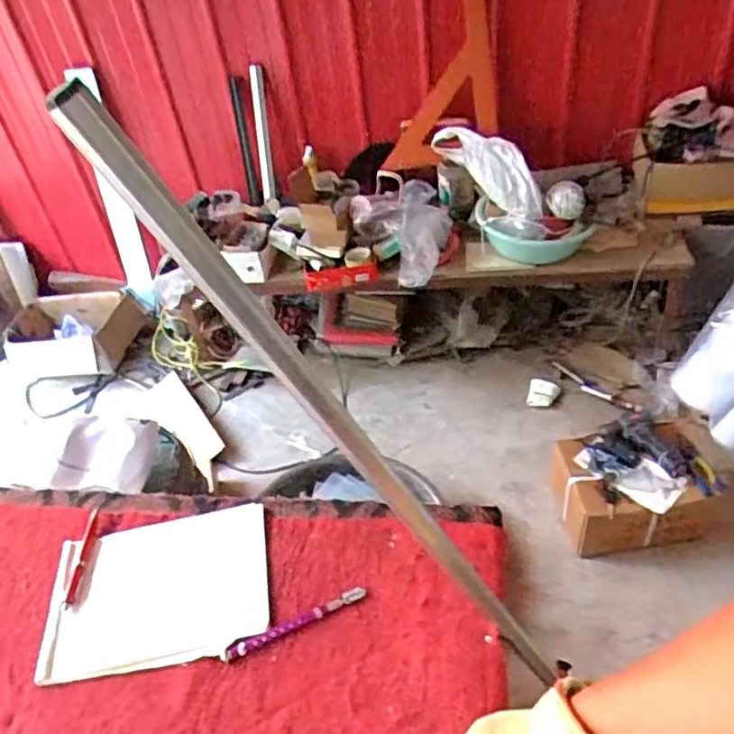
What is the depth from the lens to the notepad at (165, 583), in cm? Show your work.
Edges: (47, 612), (268, 576)
Real span across the line of sight ≈ 26.4 cm
Span in pixels = √((268 − 47)² + (612 − 576)²) = 224 px
Focal length ≈ 650 px
Distance = focal length × real span ÷ span in pixels = 650 × 26.4 ÷ 224 = 76.6 cm
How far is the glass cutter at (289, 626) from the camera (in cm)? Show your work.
Edges: (222, 657), (365, 589)
Real span across the line of sight ≈ 17.5 cm
Span in pixels = √((365 − 222)² + (657 − 589)²) = 158 px
Distance = focal length × real span ÷ span in pixels = 650 × 17.5 ÷ 158 = 72.0 cm
